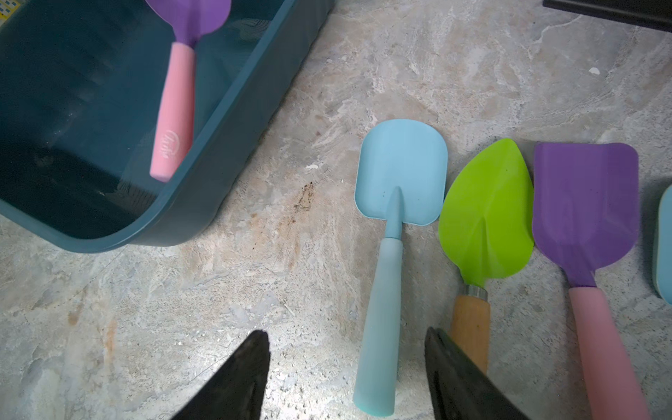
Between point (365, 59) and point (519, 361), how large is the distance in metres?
0.27

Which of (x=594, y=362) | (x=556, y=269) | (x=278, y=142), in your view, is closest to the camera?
(x=594, y=362)

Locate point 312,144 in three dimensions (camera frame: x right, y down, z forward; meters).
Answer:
(-0.022, -0.058, 0.225)

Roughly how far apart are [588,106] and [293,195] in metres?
0.27

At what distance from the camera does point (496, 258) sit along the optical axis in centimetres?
17.7

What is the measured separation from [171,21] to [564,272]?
35.7cm

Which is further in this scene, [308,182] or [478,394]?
[308,182]

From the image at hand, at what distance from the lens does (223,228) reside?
0.21 meters

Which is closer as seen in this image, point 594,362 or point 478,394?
point 478,394

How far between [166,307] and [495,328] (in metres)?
0.26

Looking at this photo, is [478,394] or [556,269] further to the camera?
[556,269]

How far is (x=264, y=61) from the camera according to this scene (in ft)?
0.56

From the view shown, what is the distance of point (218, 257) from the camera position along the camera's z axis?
205 mm

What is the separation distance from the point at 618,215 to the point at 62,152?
19.22 inches

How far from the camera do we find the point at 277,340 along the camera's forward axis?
182 millimetres

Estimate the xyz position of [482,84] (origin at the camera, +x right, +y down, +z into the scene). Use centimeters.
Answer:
(13.9, -11.1, 22.2)

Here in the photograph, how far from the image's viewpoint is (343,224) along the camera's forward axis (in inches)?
7.89

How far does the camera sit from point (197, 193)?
166 mm

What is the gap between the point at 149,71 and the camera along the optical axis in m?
0.27

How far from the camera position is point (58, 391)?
191 millimetres

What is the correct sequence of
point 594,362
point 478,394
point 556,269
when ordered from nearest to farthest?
point 478,394, point 594,362, point 556,269

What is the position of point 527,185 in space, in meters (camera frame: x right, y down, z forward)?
(0.151, -0.018, 0.185)

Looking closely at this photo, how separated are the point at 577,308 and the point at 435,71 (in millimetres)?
213
